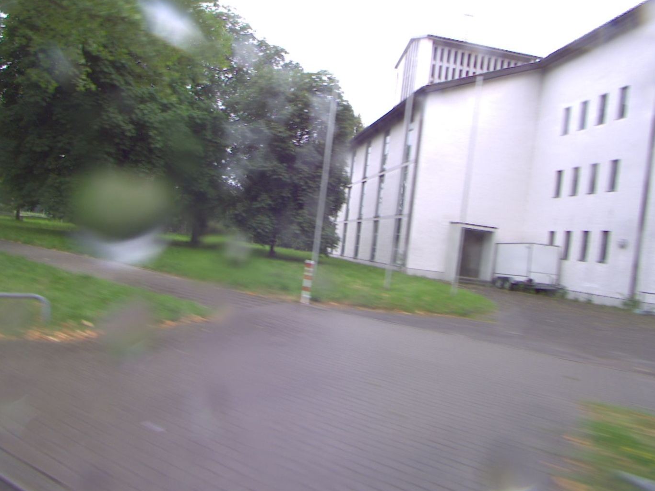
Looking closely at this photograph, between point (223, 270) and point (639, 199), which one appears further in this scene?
point (639, 199)

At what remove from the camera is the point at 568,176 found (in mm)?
23892

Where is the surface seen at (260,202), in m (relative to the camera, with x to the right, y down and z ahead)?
(-3.47, -2.13, 24.09)

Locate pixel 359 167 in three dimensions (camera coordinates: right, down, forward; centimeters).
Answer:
(254, -606, 3840)

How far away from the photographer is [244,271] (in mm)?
13936

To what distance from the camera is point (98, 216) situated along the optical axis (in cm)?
1973

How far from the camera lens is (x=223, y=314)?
7.99 m

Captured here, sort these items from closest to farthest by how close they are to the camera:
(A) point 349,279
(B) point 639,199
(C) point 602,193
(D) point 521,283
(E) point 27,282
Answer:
(E) point 27,282 → (A) point 349,279 → (B) point 639,199 → (C) point 602,193 → (D) point 521,283

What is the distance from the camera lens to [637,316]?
58.5ft

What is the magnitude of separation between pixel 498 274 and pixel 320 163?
35.7 ft

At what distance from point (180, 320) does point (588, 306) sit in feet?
60.1

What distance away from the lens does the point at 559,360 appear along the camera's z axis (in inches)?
310

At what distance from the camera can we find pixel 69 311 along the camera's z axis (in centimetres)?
634

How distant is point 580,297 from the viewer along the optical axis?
22.2 m

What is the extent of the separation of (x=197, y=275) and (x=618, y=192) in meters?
18.1

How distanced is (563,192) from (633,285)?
243 inches

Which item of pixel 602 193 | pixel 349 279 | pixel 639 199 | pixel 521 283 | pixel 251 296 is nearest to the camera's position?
pixel 251 296

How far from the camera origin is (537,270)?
2307cm

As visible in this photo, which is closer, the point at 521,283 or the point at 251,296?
the point at 251,296

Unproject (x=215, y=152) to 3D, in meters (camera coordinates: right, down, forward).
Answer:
(-6.09, -4.83, 25.33)

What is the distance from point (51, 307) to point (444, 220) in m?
21.9

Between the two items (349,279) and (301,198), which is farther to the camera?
(301,198)

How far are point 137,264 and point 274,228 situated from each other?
10.9 m
